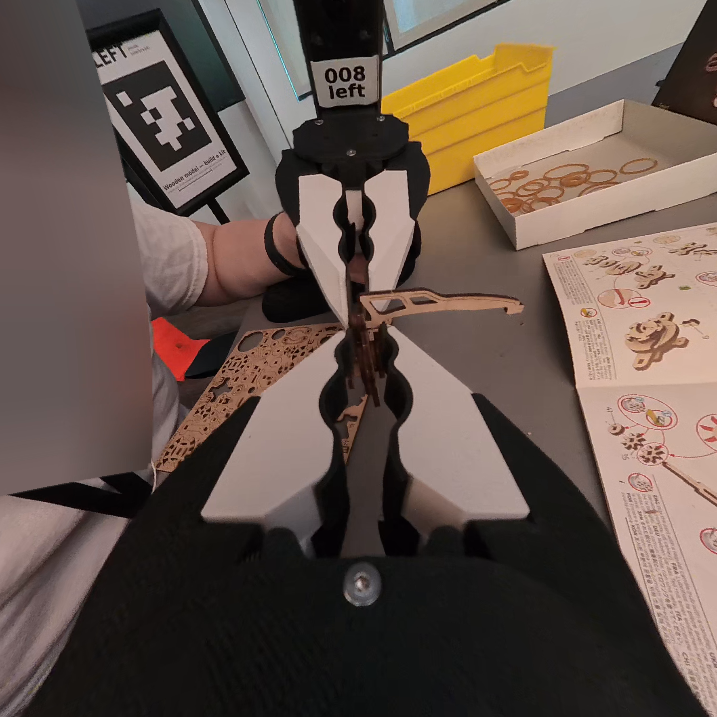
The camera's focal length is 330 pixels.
[request] Can you tell how far the small layered wooden assembly at <364, 360> is from the camera (m)?
[reply] The distance between the lens and the small layered wooden assembly at <364, 360> is 0.141 meters.
[request] Which is closest to the camera between the laser-cut wooden parts sheet at <253, 381> and the spot at pixel <391, 17>?
[reply] In this photo, of the laser-cut wooden parts sheet at <253, 381> and the spot at pixel <391, 17>, the one closer to the camera is the laser-cut wooden parts sheet at <253, 381>.
[request] Where along the depth axis is the white box at <609, 213>, counting from the camera (m)?
[reply] The range from the camera to the white box at <609, 213> is 0.270 meters.
